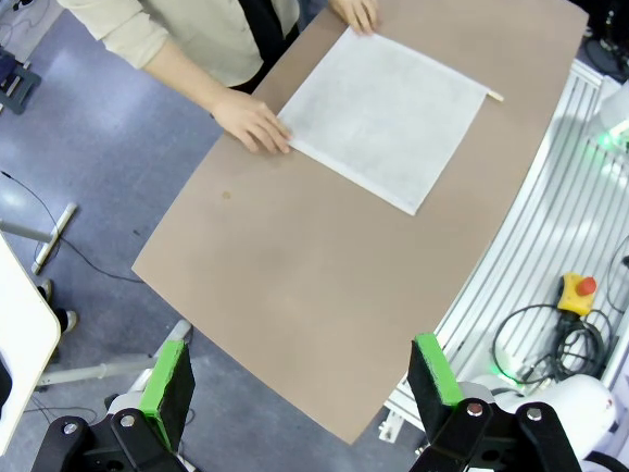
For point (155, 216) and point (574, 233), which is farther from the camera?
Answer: Point (155, 216), it's more distant.
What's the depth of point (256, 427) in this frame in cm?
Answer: 156.9 centimeters, roughly.
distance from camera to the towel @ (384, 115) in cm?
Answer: It's about 78.9 centimeters away.
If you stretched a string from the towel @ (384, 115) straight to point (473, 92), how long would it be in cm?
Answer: I get 20.6 centimeters.
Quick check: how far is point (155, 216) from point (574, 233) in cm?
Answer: It comes to 175.4 centimeters.
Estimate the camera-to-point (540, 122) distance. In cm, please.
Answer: Around 72.8 centimeters.
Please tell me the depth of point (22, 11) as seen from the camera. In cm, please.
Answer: That's 265.6 centimeters.
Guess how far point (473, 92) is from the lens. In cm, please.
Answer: Depth: 76.7 centimeters.
